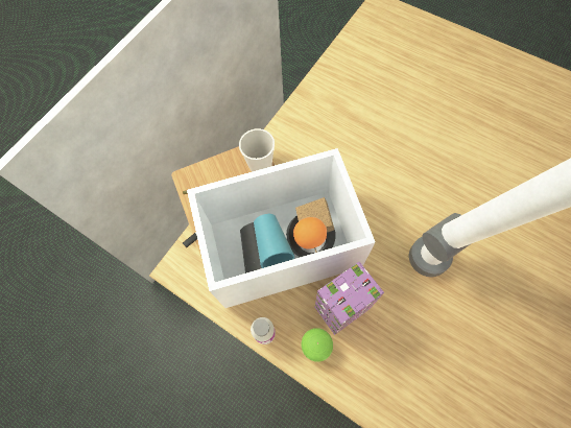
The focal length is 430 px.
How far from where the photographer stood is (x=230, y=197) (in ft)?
2.809

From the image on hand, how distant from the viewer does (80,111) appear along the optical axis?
973 millimetres

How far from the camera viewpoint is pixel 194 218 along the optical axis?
77.8cm

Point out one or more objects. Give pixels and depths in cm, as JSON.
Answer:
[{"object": "cup", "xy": [271, 241], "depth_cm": 78.3}, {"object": "box", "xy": [347, 298], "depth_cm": 72.3}, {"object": "bottle", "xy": [263, 330], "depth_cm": 77.6}]

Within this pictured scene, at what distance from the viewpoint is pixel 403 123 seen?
104.0cm

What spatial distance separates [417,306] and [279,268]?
0.324 m

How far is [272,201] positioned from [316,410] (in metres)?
1.021

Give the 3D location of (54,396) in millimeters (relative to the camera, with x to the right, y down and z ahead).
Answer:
(-893, 705, 1648)

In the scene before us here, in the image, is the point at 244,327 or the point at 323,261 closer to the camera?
the point at 323,261

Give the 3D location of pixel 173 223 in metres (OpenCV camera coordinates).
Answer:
(-0.445, 0.039, 1.686)

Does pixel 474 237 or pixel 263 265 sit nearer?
pixel 474 237

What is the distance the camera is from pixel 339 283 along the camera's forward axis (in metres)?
0.732

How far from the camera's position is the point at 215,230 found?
0.947 meters

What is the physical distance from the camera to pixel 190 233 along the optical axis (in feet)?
3.114

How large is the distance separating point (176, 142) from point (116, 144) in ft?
0.912

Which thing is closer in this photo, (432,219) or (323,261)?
(323,261)

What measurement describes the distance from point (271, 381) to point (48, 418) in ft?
2.817

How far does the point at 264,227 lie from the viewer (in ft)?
2.642
